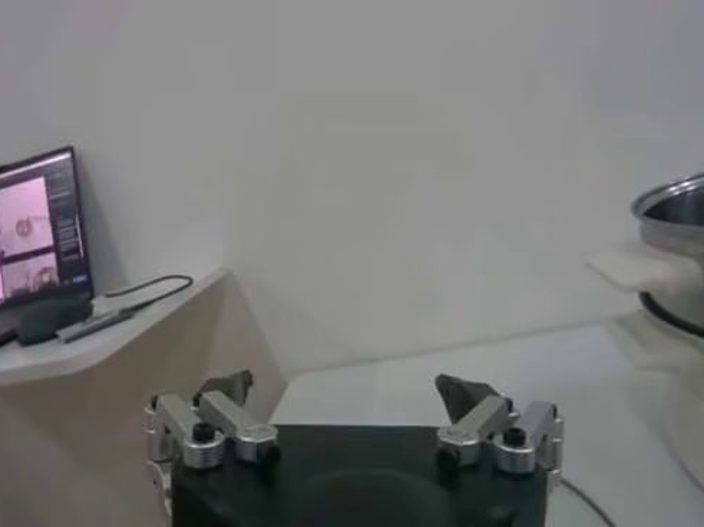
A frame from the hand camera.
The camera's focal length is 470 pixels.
**Question:** Estimate the distance between the camera and the spot at pixel (x=179, y=325). Give it in cm. Round it. Return JSON.
**Answer:** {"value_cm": 80}

**Question:** At what distance from the camera does the spot at pixel (x=687, y=504) appear? Give it in cm. Round it. Return JSON.
**Answer:** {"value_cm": 37}

**Question:** How far off is the spot at pixel (x=69, y=383) from whoever took this picture? Give it in cm. Round it. Return JSON.
**Answer:** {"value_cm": 87}

